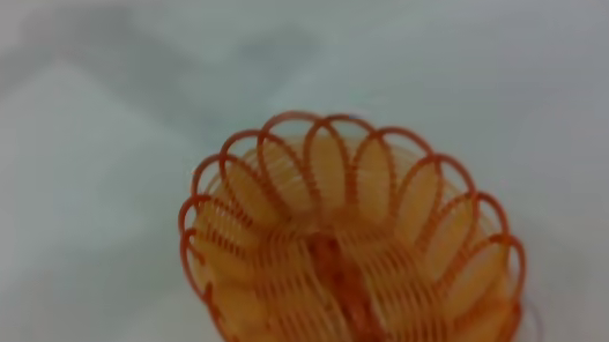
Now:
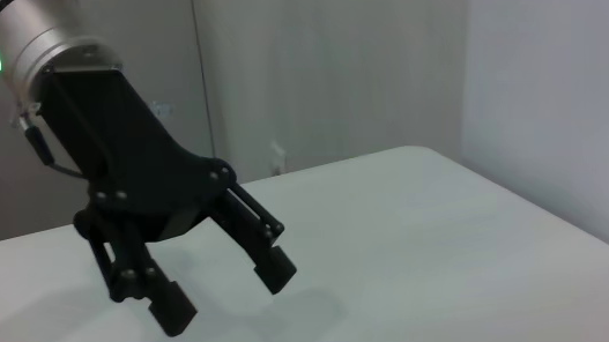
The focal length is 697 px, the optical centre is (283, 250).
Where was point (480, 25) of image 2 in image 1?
out of view
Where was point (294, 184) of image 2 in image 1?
out of view
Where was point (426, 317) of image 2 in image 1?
[371, 60]
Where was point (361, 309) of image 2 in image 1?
[301, 54]
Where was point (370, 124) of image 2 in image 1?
out of view
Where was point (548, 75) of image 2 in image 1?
out of view
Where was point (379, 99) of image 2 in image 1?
out of view
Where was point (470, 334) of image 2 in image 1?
[415, 76]
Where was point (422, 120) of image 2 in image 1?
out of view
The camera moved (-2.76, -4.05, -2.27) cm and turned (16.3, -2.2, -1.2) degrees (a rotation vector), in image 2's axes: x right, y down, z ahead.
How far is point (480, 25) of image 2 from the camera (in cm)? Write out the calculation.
In image 1: out of view, so can't triangulate
Depth ≈ 75.4 cm
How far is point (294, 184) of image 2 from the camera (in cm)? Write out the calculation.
In image 1: out of view, so can't triangulate
Depth ≈ 77.7 cm
